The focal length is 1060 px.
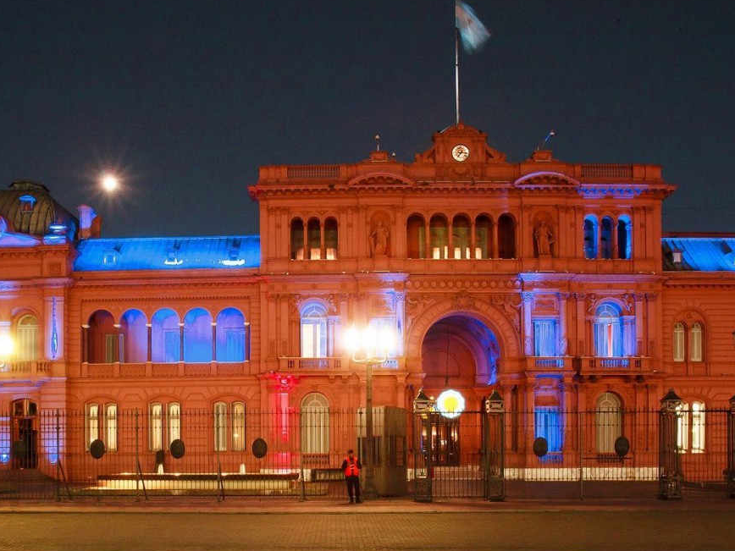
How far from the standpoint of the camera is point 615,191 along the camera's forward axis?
174 ft

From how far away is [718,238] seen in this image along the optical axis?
192 feet

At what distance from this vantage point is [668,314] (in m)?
54.3

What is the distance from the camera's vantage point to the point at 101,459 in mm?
52969

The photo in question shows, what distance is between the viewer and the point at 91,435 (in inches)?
2163

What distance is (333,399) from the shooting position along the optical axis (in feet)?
173

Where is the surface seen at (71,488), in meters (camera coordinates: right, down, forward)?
(-12.20, 8.81, 44.31)

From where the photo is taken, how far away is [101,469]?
176 ft

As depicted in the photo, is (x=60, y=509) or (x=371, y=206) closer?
(x=60, y=509)

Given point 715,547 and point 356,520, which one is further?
point 356,520

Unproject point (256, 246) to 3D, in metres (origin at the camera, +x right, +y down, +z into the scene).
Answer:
(-5.97, -1.56, 57.61)

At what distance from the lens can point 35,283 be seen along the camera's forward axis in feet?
180

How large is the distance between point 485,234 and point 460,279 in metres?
3.36

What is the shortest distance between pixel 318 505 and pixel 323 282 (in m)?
21.2

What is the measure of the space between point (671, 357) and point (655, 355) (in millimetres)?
1827

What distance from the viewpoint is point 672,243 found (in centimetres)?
5756

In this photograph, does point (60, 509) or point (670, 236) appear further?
point (670, 236)

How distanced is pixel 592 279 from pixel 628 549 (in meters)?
30.4

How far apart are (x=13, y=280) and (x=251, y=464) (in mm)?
15456

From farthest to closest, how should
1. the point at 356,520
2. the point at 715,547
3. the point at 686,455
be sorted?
the point at 686,455 → the point at 356,520 → the point at 715,547

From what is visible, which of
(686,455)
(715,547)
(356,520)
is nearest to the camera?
(715,547)

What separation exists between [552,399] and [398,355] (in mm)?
7910

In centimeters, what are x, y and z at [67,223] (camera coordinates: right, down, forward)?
(-1630, -286, 5838)
